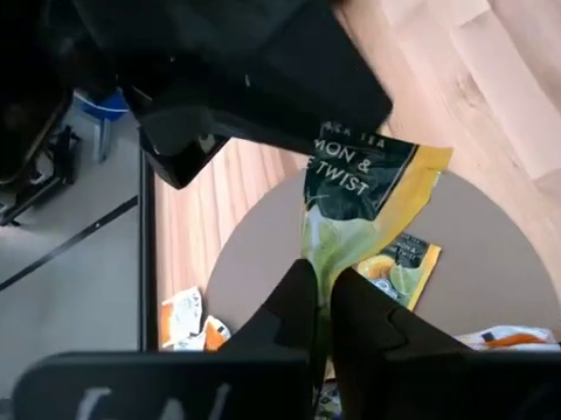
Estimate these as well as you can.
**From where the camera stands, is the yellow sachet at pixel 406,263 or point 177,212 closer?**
the yellow sachet at pixel 406,263

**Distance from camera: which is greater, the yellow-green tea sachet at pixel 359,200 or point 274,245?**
point 274,245

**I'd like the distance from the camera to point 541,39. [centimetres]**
34.2 cm

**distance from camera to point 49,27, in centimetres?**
11.7 cm

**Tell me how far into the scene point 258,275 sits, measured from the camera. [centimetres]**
44.8 cm

